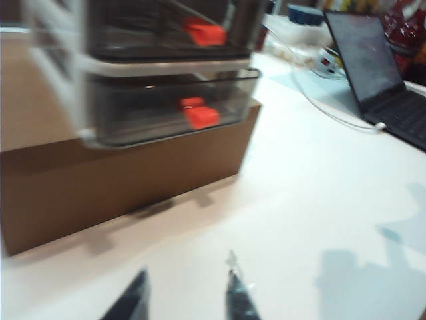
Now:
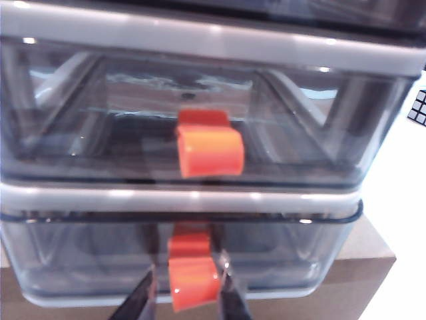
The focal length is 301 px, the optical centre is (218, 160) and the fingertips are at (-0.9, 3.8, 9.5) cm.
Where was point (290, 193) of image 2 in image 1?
[229, 60]
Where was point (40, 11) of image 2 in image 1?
out of view
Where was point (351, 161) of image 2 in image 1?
[244, 44]
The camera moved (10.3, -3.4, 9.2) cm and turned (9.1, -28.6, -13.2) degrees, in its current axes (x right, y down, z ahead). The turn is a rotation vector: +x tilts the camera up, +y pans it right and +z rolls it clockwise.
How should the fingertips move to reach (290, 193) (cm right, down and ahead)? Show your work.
Match in image 1: (229, 60)
Lens distortion: small
With the camera's turn undone = (229, 60) rotated by (-9.1, 28.6, 13.2) degrees = (413, 123)
Shift in x = 413 − 290 = 123 px
Pixels from centre = 413 − 218 = 195 px
Depth = (focal length × move right − pixels from centre × move ahead) ÷ shift = (301 × 10.3 − 195 × 9.2) ÷ 123 = (3100.3 − 1794) ÷ 123 = 1306.3 ÷ 123 = 10.6 cm
Right of the camera = (x − centre x) × depth ÷ focal length = (290 − 218) × 10.6 ÷ 301 = 2.5 cm
Down from the camera = (y − centre y) × depth ÷ focal length = (193 − 160) × 10.6 ÷ 301 = 1.2 cm
Offset = (right, down, depth) − fingertips = (2.5, 1.2, 10.6) − (-0.9, 3.8, 9.5) = (3.4, -2.6, 1.1) cm
Between the fingers? no
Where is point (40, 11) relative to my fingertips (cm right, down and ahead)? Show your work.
Match in image 1: out of view, so can't triangulate
Depth ≈ 7.7 cm
Right of the camera = (x − centre x) × depth ÷ focal length = (40 − 218) × 7.7 ÷ 301 = -4.6 cm
Down from the camera = (y − centre y) × depth ÷ focal length = (11 − 160) × 7.7 ÷ 301 = -3.8 cm
Offset = (right, down, depth) − fingertips = (-4.6, -3.8, 7.7) − (-0.9, 3.8, 9.5) = (-3.7, -7.6, -1.8) cm
Between the fingers? no
